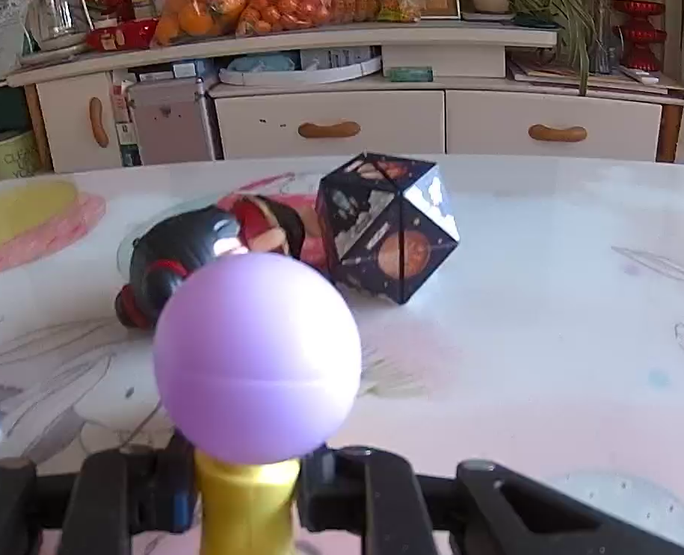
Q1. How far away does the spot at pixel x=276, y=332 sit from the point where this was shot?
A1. 7.6 cm

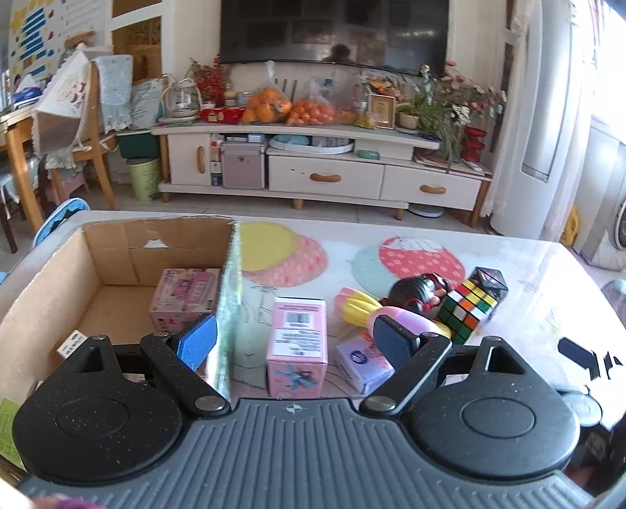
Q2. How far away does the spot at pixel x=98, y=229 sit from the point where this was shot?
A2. 31.1 cm

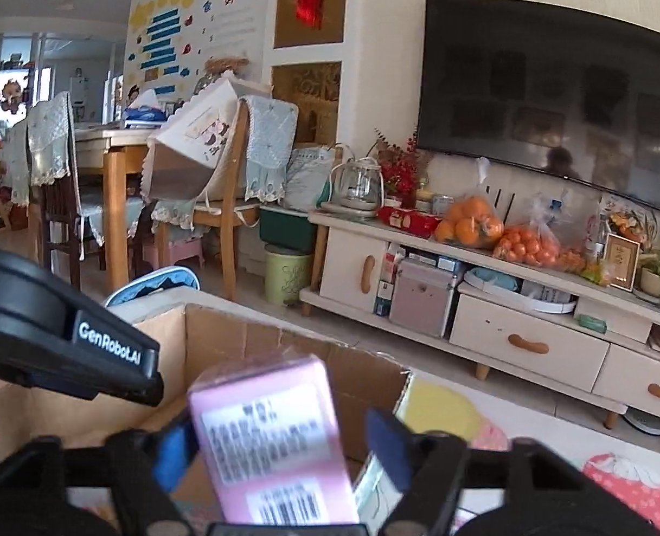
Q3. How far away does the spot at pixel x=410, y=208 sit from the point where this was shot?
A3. 138.1 cm

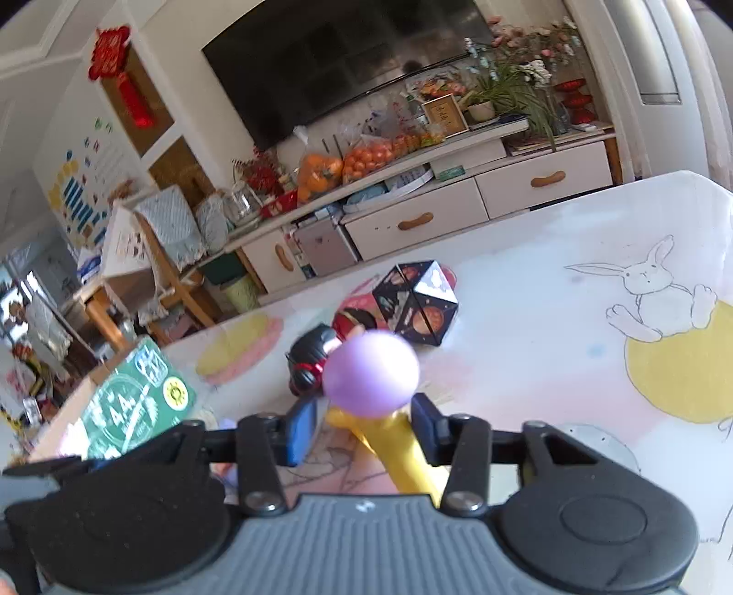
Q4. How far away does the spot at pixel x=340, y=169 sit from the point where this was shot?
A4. 111.7 cm

